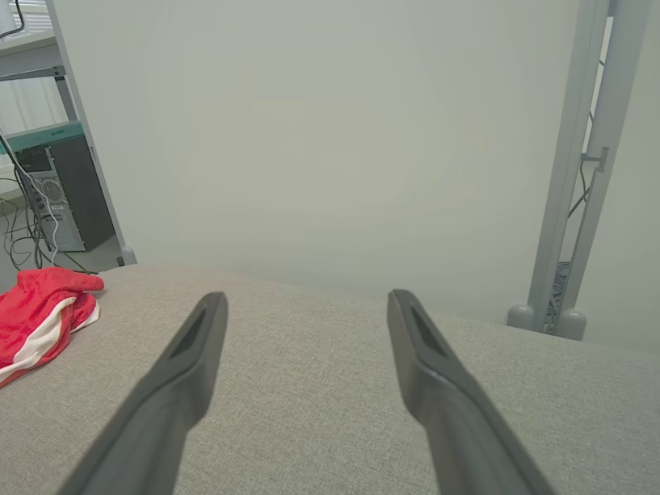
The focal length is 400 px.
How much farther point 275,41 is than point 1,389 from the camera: 323 millimetres.
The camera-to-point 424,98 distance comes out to 633 millimetres.
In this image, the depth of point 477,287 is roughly 719 millimetres.
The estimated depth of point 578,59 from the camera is 542 millimetres.
